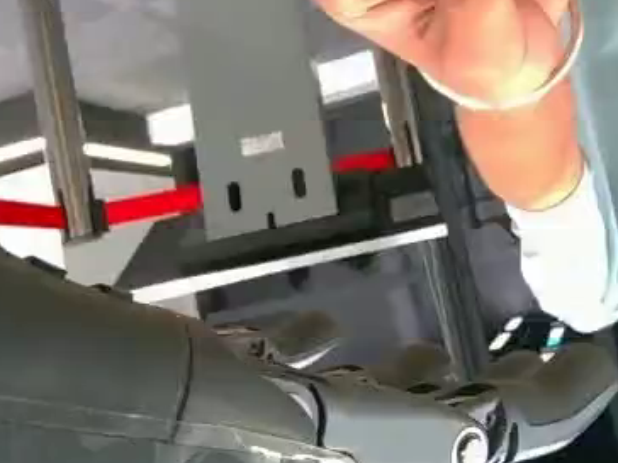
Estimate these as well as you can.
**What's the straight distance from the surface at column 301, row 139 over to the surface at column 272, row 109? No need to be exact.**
It comes to 7 centimetres.

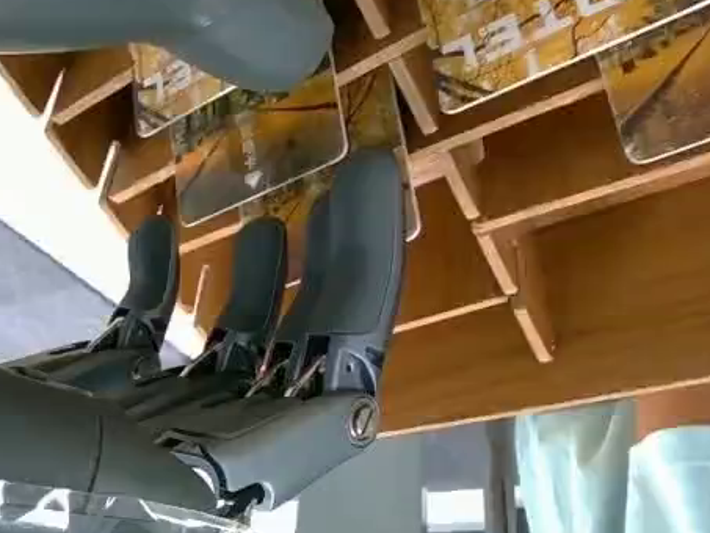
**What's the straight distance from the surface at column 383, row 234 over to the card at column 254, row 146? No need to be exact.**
It comes to 5 centimetres.

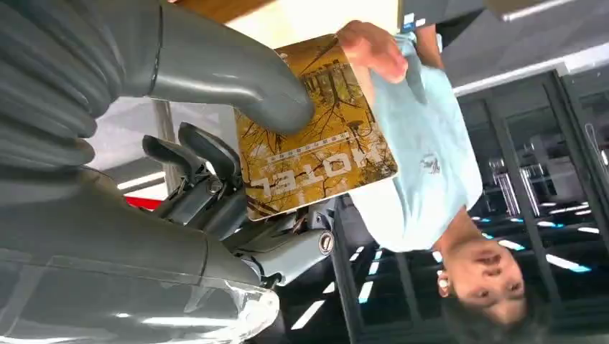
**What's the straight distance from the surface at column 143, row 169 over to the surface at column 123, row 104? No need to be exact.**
It comes to 110 centimetres.

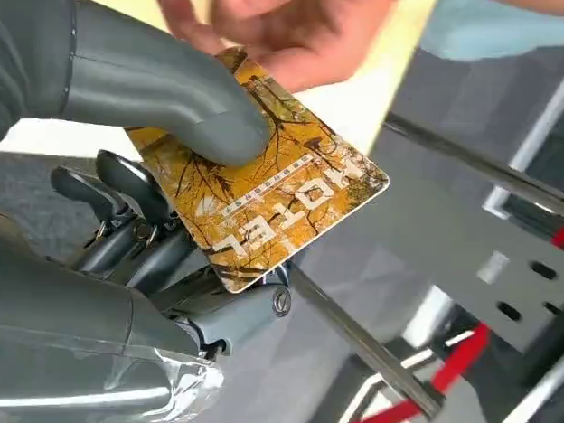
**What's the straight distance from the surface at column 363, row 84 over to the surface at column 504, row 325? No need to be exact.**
It comes to 59 centimetres.

